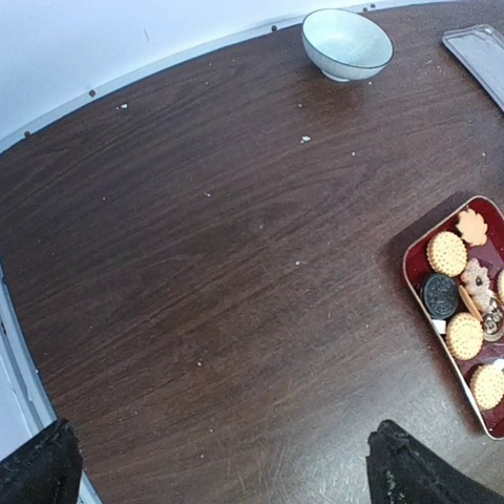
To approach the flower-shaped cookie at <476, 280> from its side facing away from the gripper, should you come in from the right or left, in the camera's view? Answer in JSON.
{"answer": "right"}
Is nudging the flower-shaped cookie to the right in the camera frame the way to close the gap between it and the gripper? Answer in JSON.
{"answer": "no"}
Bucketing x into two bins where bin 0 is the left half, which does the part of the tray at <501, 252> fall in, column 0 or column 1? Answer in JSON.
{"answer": "column 1"}
